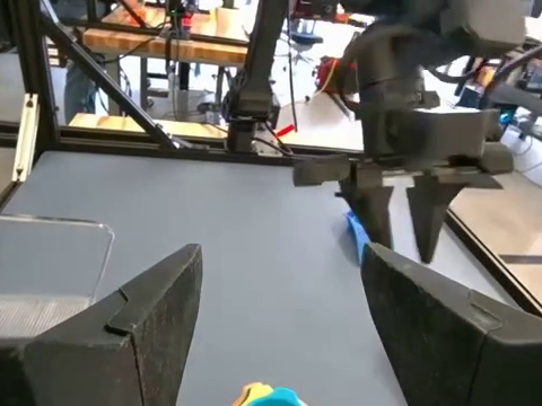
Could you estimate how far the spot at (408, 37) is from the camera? about 28.9 cm
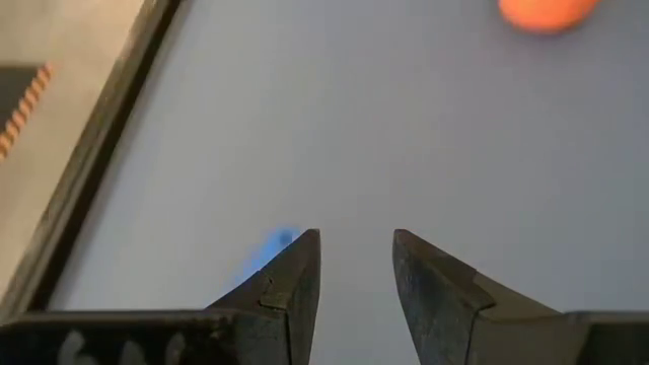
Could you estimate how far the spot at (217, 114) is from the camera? about 32.2 cm
